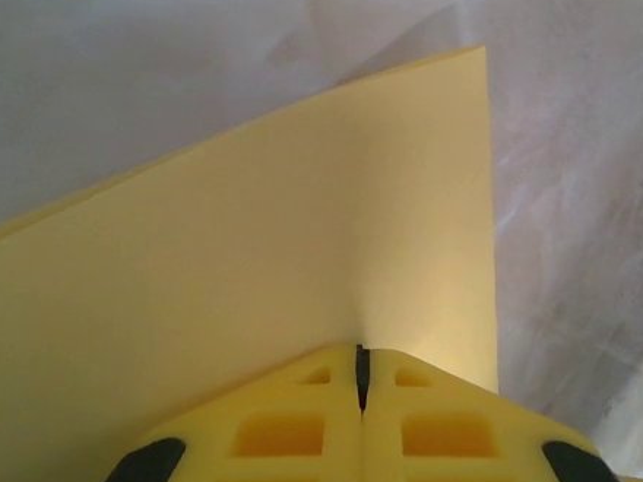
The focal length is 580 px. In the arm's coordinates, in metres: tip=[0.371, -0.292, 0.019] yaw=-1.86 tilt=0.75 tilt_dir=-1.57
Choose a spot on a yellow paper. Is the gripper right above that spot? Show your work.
Yellow paper: pixel (330, 222)
Where the gripper would land: (352, 372)
Error right in the image ≈ -0.005 m
Error up in the image ≈ 0.028 m
Image right, in the arm's axes = (cos(yaw), sin(yaw)) = (cos(-1.86), sin(-1.86)) = (-0.285, -0.958)
Image up, in the arm's axes = (-sin(yaw), cos(yaw)) = (0.958, -0.285)
Move = error right * image right + error up * image up = -0.005 * (-0.285, -0.958) + 0.028 * (0.958, -0.285) = (0.028, -0.003) m
Goal = tip + move = (0.371, -0.292) + (0.028, -0.003) = (0.399, -0.295) m
Length of the move = sqrt(0.028^2 + (-0.003)^2) = 0.028 m
Lined up (within 0.02 m)? 0.028 >= 0.02, so no
